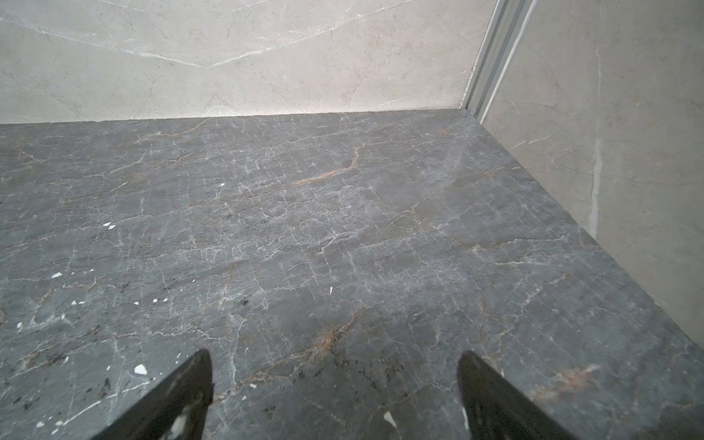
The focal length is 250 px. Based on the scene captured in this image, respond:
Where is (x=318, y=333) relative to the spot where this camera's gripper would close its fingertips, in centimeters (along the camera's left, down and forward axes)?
(1.2, 2.6, 8.4)

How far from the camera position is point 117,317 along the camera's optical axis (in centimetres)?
18.3

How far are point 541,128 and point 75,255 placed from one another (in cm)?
54.6

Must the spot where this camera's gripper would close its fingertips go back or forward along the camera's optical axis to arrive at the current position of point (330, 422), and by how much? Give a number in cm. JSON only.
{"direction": "forward", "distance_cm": 5.1}

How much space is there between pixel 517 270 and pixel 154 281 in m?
0.31

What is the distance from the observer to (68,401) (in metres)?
0.15

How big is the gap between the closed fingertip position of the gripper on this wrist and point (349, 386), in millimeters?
80

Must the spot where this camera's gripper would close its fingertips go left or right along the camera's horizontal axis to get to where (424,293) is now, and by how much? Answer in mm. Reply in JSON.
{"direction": "right", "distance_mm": 73}

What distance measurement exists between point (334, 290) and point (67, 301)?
0.679ft

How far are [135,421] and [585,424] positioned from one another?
226 millimetres

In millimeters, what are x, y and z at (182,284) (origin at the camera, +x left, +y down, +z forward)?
(126, 49, 202)

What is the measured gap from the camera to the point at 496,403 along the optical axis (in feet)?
0.23

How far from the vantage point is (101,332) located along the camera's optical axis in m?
0.18

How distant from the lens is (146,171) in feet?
0.98

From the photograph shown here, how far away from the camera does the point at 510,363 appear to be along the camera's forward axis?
16.7 cm

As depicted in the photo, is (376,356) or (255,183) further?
(255,183)

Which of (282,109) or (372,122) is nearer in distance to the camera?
(372,122)

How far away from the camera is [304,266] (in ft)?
0.70

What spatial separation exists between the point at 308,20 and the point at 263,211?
0.859ft

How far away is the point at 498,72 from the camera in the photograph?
38.2 cm

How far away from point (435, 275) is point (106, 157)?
0.41 meters

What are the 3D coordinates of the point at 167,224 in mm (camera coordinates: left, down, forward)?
(166, 3, 243)

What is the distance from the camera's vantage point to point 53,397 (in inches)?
5.94

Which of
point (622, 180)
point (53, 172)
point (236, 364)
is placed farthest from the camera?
point (53, 172)

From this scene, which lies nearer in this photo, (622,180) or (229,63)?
(622,180)

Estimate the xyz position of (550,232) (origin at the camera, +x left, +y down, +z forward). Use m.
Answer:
(-0.213, 0.011, 0.244)

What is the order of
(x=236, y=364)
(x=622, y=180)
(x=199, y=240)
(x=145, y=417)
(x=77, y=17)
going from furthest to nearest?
(x=77, y=17) > (x=622, y=180) > (x=199, y=240) > (x=236, y=364) > (x=145, y=417)
